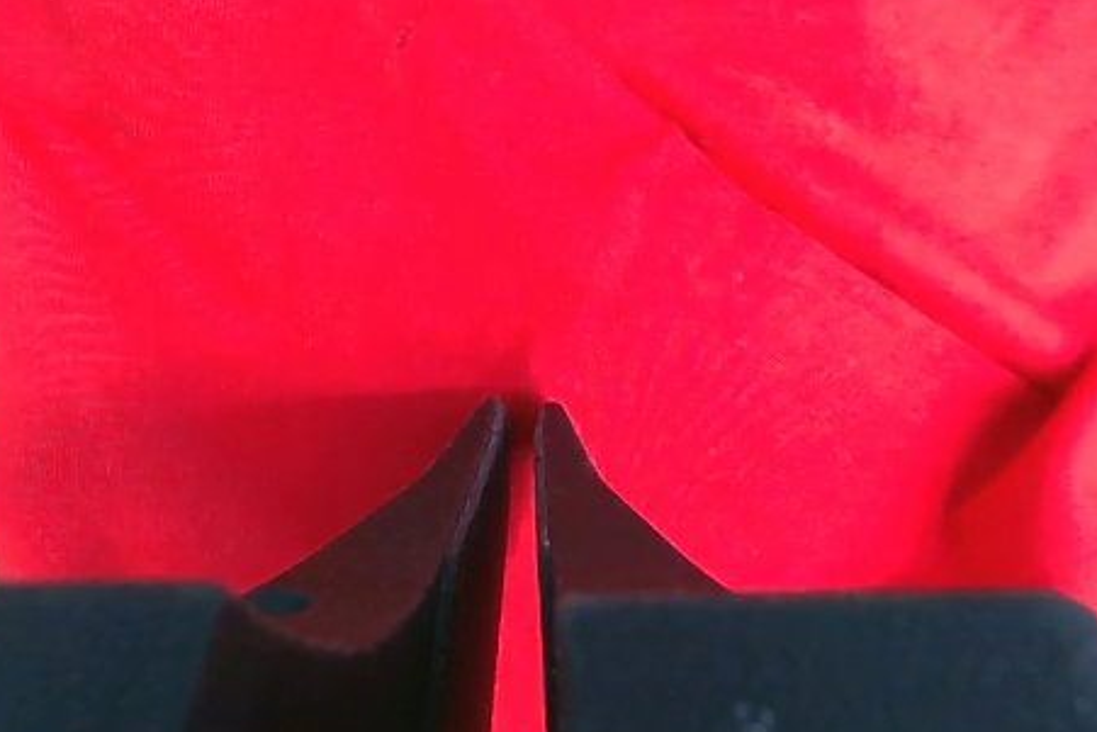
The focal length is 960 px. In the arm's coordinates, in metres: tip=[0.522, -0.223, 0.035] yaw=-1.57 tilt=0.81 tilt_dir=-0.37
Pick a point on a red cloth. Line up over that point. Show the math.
Red cloth: pixel (847, 132)
Going straight down, the gripper lands at: (508, 416)
Error right in the picture ≈ 0.062 m
Error up in the picture ≈ 0.046 m
Picture right, in the arm's axes = (cos(yaw), sin(yaw)) = (cos(-1.57), sin(-1.57)) = (0.001, -1.000)
Picture up, in the arm's axes = (-sin(yaw), cos(yaw)) = (1.000, 0.001)
Move = error right × picture right + error up × picture up = 0.062 × (0.001, -1.000) + 0.046 × (1.000, 0.001) = (0.046, -0.062) m
Goal = tip + move = (0.522, -0.223) + (0.046, -0.062) = (0.568, -0.285) m
Distance to move = √(0.046² + (-0.062)²) = 0.077 m
Lined up to begin with (within 0.02 m)? 0.077 ≥ 0.02, so no
